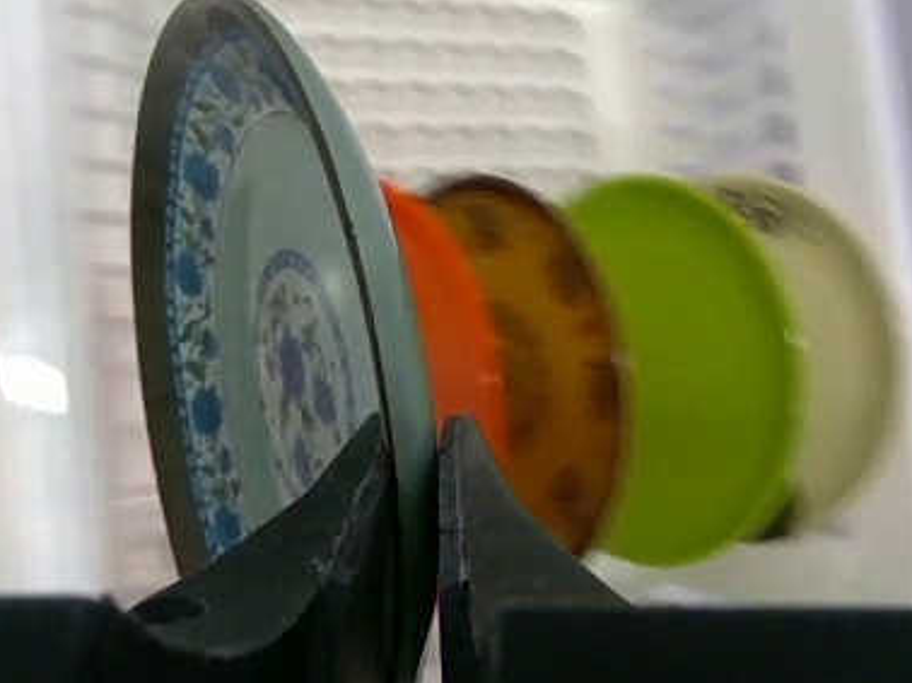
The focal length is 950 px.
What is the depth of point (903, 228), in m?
0.358
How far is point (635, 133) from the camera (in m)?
0.466
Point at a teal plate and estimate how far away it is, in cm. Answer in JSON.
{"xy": [271, 327], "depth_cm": 19.8}
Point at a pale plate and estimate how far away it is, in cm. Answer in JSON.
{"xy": [848, 351], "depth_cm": 34.3}
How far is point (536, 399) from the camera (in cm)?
32.0
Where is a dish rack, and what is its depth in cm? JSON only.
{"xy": [30, 228], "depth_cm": 35.9}
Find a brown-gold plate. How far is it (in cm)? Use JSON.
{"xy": [546, 360], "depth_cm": 31.8}
